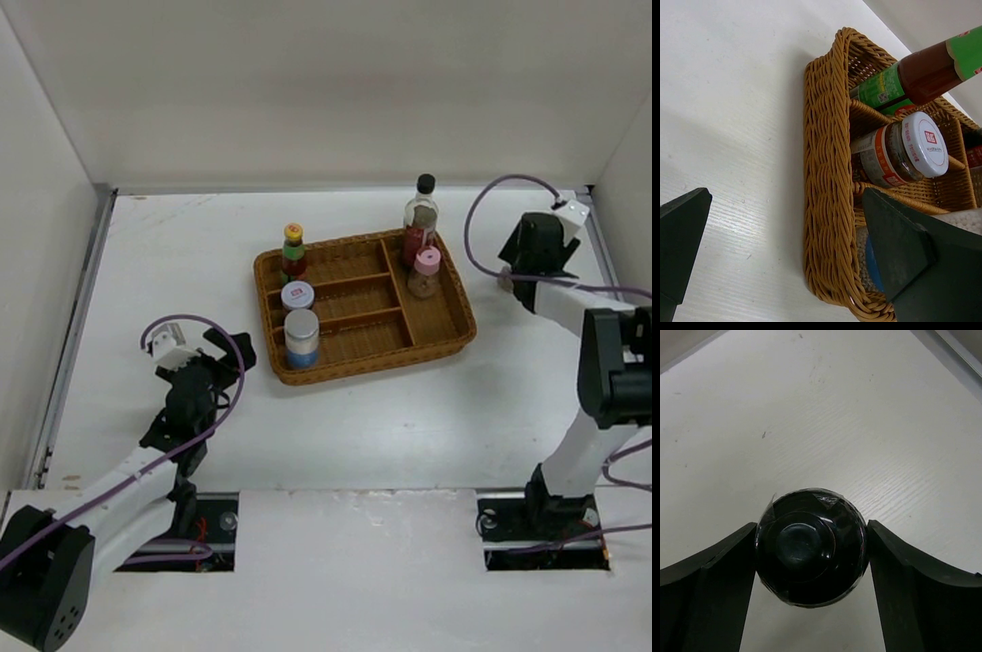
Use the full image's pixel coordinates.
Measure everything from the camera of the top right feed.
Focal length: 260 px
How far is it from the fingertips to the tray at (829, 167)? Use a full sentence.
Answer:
From the end effector fingertips to the tray at (829, 167) it is 9.2 cm.
